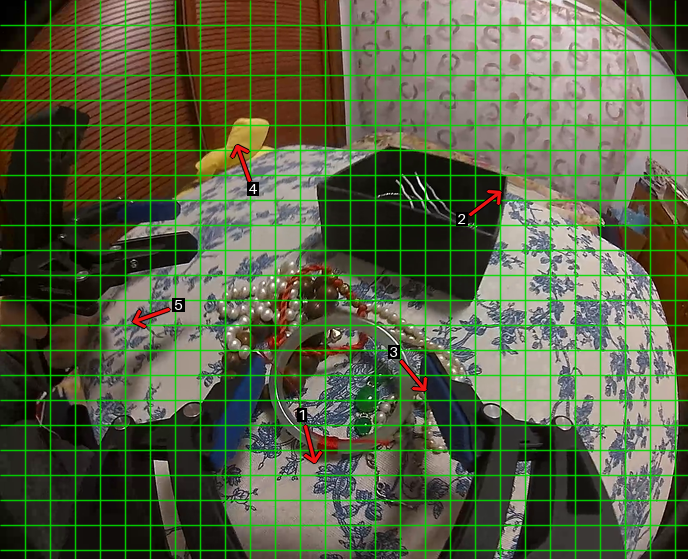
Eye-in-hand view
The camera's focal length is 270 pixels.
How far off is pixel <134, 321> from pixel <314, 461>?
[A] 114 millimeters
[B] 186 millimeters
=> B
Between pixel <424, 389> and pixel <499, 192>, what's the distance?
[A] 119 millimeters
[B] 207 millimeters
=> B
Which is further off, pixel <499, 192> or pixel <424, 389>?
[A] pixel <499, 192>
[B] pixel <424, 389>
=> A
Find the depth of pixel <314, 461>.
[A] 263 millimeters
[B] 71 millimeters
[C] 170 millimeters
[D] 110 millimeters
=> D
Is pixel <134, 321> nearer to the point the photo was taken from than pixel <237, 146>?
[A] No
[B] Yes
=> B
